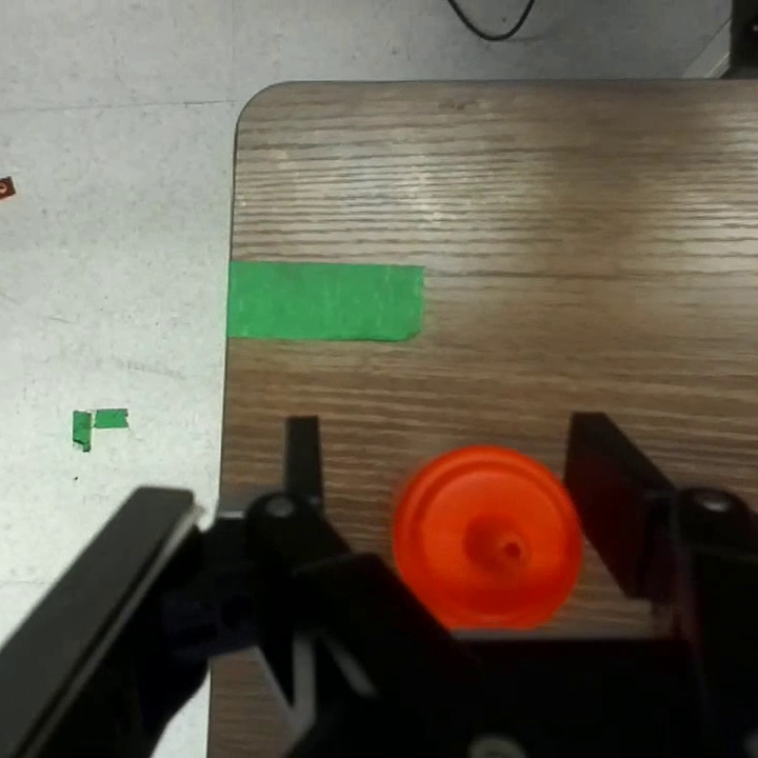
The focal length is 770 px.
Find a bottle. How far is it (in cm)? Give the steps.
Position in the image: (486, 536)
Edge pixels: (392, 539), (582, 536)
Size in the image = √((582 − 392)² + (539 − 536)²) = 190 px
Actual size ≈ 3.4 cm
Depth = focal length × actual size ÷ size in the image = 770 × 3.4 ÷ 190 = 13.8 cm
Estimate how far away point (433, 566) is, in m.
0.139
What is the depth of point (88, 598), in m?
0.100
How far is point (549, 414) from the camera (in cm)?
23.1
